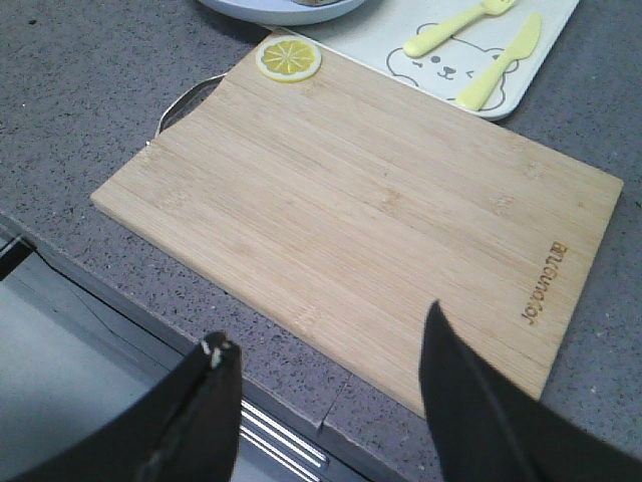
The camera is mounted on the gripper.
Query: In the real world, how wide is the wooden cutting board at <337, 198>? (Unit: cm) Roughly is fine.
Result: ~33cm
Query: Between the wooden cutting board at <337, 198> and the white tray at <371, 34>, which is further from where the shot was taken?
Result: the white tray
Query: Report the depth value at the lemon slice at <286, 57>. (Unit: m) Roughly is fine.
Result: ~0.45m
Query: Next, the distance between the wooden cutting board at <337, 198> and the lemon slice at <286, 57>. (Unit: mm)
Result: ~157mm
